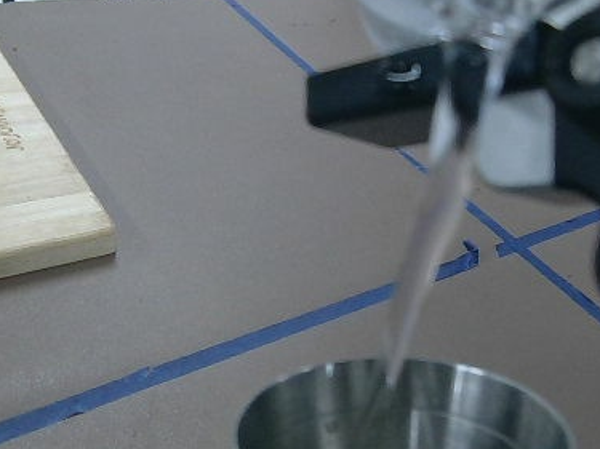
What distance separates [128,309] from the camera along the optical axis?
375mm

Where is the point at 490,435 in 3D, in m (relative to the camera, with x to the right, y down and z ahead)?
(0.039, 0.044, 0.151)

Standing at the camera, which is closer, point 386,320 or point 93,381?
point 93,381

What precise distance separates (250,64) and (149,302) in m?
0.293

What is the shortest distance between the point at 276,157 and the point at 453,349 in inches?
7.53

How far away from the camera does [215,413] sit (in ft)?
1.093

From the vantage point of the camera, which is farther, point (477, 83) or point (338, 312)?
point (338, 312)

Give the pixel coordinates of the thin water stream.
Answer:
(429, 221)

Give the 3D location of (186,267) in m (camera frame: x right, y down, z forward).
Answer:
(-0.062, 0.024, 0.408)

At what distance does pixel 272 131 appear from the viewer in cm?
53.9

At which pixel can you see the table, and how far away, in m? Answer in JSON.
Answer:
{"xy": [215, 243], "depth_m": 0.428}

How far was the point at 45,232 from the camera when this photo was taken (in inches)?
15.08

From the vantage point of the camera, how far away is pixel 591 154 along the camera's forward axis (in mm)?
85

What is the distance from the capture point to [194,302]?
38.7 centimetres

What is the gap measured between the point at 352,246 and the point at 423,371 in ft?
0.962

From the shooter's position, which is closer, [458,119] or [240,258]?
[458,119]

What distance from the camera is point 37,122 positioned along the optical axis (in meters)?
0.460

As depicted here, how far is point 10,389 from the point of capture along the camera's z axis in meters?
0.325
